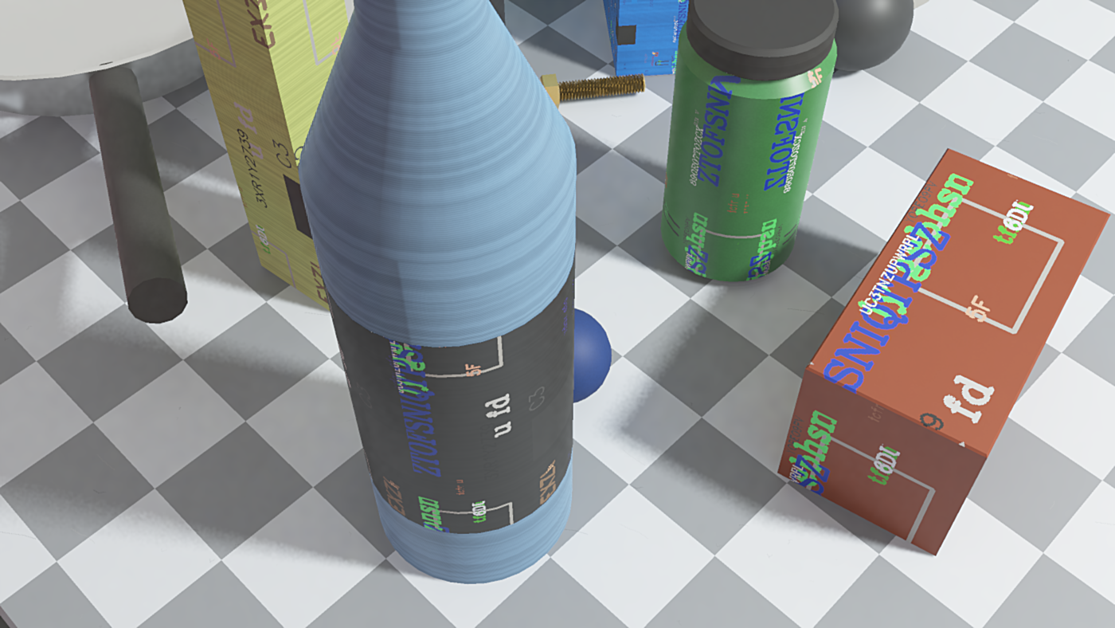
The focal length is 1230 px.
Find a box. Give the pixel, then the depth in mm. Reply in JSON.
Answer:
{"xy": [936, 347], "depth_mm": 438}

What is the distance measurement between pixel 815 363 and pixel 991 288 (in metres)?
0.08

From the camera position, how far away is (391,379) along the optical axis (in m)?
0.36

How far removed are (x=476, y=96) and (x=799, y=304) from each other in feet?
0.92

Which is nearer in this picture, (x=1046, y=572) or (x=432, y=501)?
(x=432, y=501)

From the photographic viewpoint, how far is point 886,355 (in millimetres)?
436

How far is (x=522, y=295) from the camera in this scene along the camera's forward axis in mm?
338

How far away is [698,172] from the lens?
0.50m

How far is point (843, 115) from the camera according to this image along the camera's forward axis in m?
0.62

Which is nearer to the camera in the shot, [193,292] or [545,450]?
[545,450]

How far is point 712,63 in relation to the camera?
45.9 centimetres

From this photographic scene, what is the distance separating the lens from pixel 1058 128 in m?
0.61

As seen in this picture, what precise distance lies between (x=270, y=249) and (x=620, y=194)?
164mm

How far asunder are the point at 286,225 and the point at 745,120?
0.630ft

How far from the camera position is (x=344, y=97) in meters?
0.30

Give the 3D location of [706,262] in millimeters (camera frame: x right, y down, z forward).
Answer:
(65, -22, 538)

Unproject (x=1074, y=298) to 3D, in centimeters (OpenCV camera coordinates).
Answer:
(22.9, -0.7, 54.5)

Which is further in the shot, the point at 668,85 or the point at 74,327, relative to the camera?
the point at 668,85
